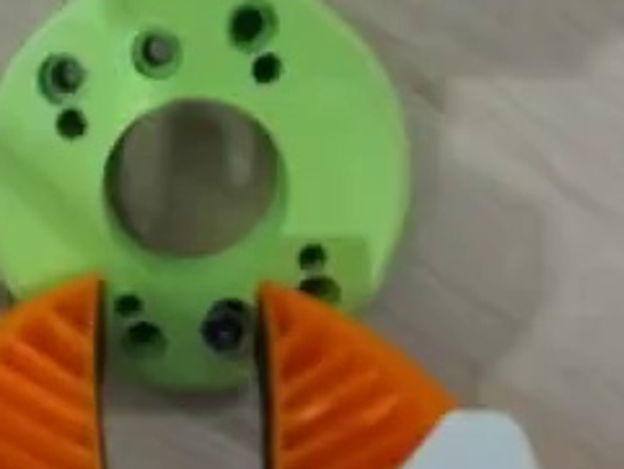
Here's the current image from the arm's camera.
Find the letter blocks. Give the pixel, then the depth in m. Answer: not in this picture
